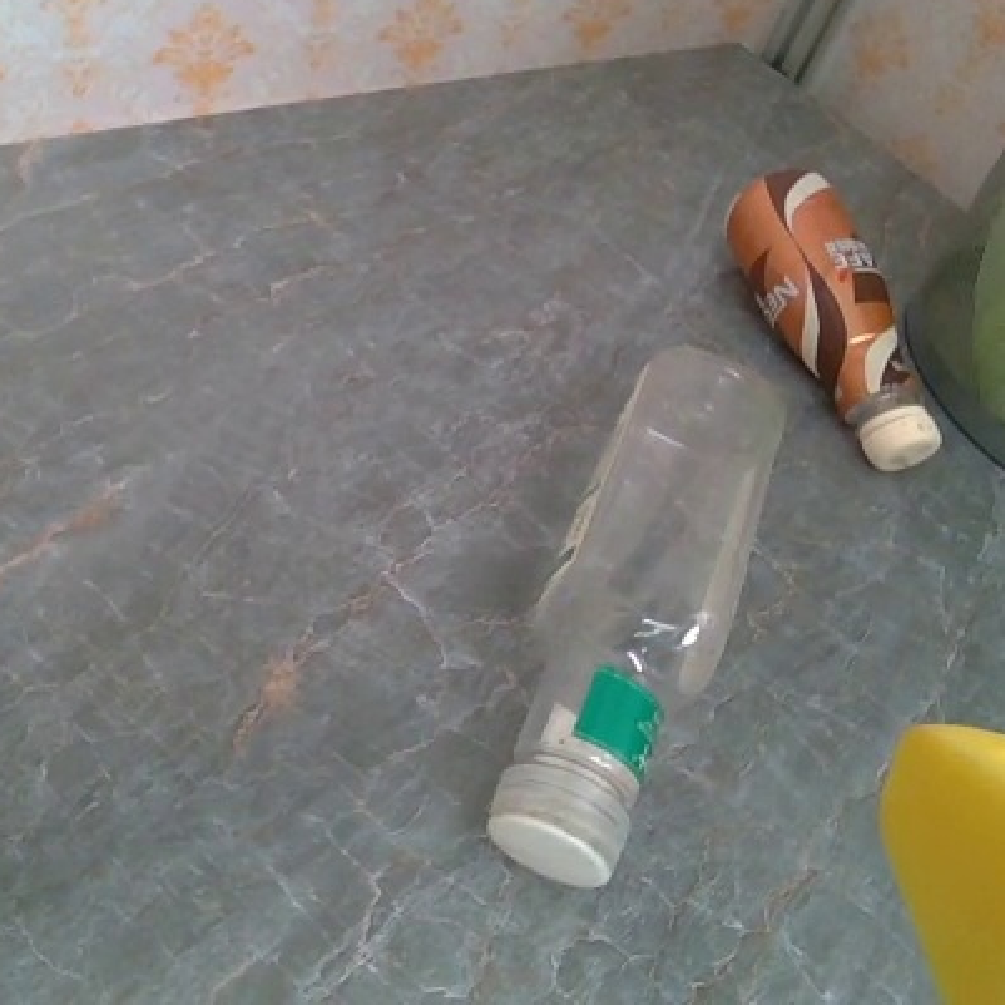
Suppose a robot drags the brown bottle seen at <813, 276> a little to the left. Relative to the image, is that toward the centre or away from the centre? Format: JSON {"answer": "toward the centre"}
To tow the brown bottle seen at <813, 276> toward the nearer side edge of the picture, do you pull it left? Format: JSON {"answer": "no"}
